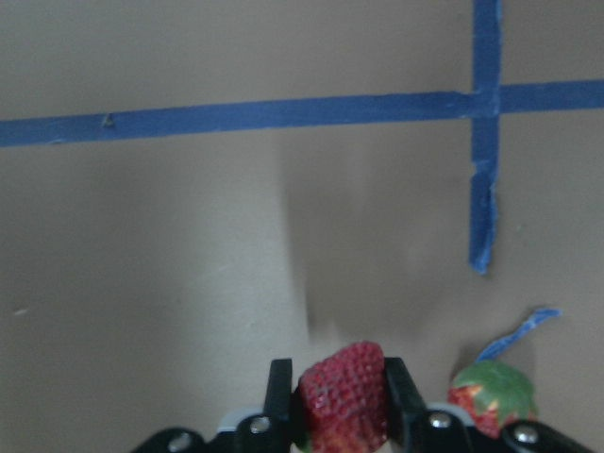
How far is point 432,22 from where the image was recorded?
15.1cm

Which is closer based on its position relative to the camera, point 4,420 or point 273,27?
point 273,27

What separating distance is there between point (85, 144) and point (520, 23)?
162mm

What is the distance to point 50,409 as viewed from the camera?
0.619ft

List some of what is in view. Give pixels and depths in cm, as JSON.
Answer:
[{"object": "red strawberry", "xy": [346, 407], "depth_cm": 12.8}]

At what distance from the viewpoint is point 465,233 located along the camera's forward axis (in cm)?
16.4

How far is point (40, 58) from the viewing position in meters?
0.160

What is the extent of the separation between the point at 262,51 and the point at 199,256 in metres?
0.080

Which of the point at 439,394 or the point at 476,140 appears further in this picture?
the point at 439,394

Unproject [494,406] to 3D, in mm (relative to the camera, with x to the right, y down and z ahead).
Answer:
(66, 62, 151)

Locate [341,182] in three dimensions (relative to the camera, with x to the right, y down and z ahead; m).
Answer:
(0.014, -0.017, 0.163)

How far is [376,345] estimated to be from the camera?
0.150m

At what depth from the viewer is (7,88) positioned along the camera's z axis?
6.41 inches

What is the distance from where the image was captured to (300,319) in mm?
174

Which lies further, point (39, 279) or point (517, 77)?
point (39, 279)

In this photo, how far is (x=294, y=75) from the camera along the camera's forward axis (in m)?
0.156

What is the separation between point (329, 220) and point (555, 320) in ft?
0.315

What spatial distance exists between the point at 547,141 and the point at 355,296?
3.55 inches
